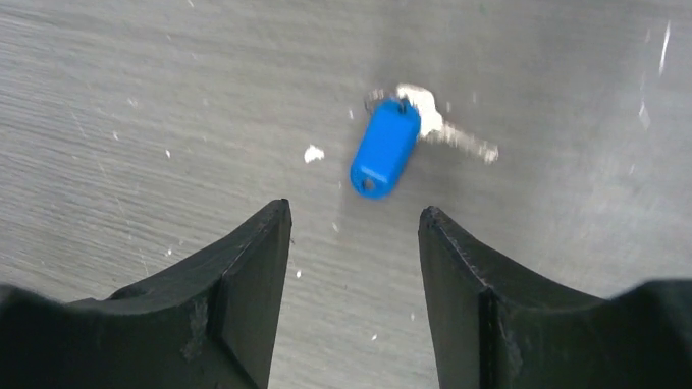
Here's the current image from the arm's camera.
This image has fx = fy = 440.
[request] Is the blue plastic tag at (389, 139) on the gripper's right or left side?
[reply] right
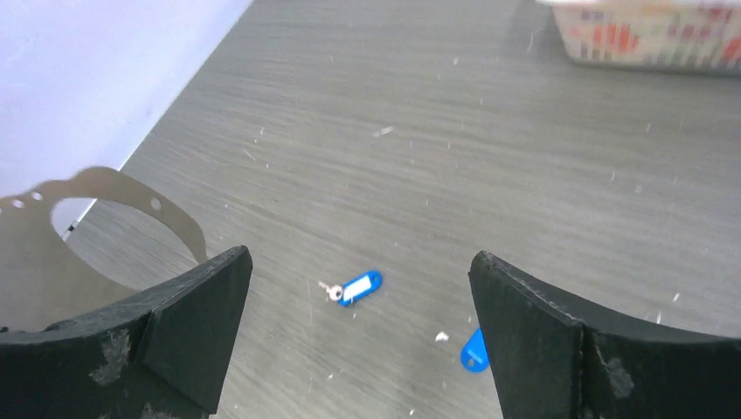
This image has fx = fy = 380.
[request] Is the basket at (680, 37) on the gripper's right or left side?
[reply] right
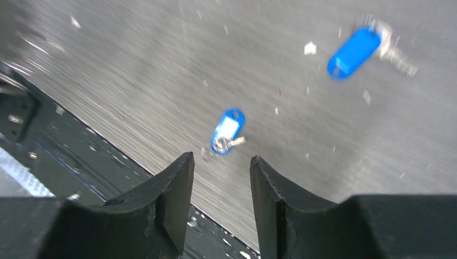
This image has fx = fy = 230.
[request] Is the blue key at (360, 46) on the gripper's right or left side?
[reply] right
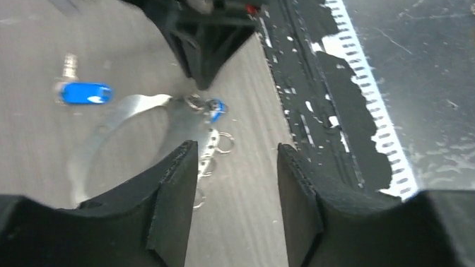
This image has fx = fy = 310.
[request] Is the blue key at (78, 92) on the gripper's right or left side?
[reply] left
